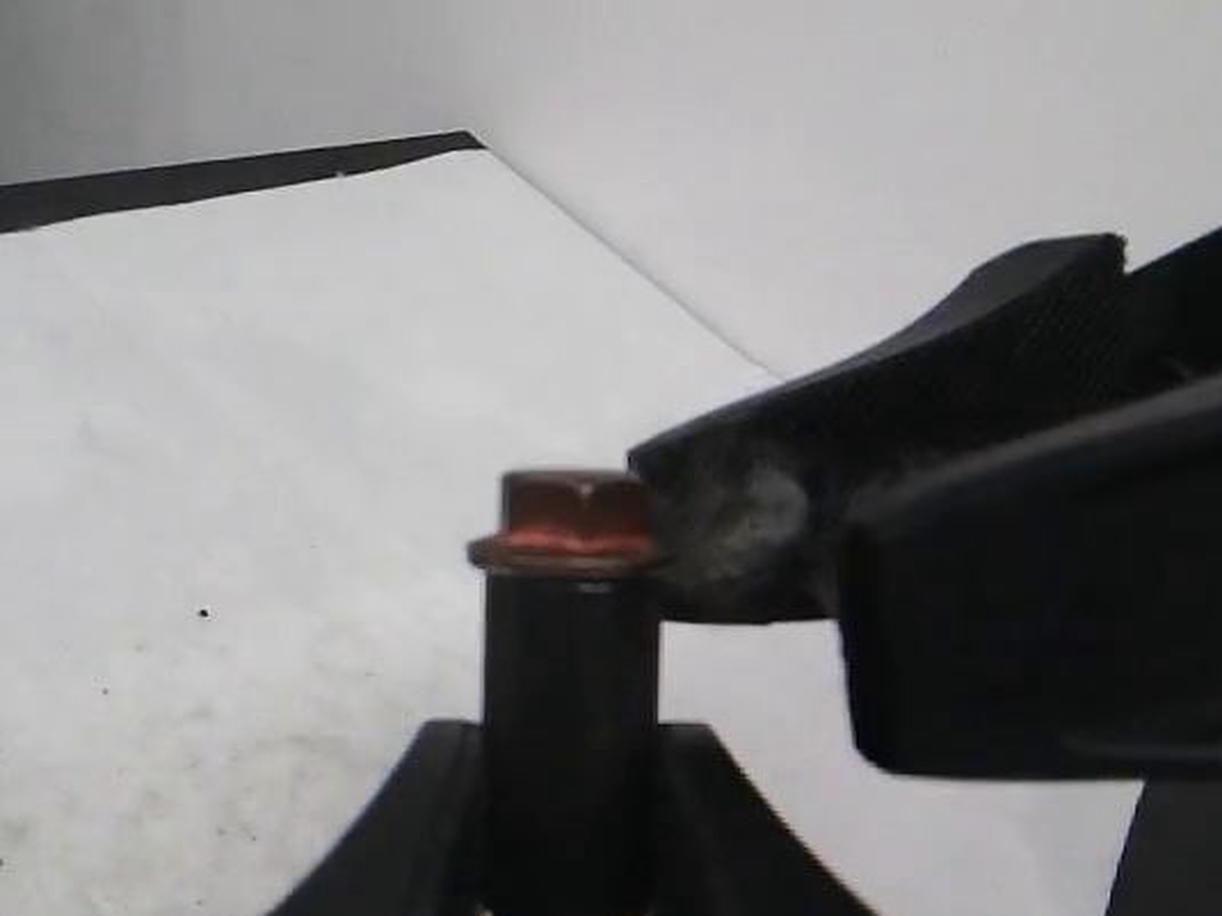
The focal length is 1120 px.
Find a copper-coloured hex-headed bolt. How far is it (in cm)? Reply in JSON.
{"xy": [572, 521], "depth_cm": 10.9}
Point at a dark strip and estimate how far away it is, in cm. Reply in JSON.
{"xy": [140, 193], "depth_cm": 60.6}
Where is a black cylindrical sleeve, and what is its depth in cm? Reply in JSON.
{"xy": [569, 688], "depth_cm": 10.4}
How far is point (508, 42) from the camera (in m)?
0.80
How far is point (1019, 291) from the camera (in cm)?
14.3
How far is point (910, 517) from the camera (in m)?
0.09
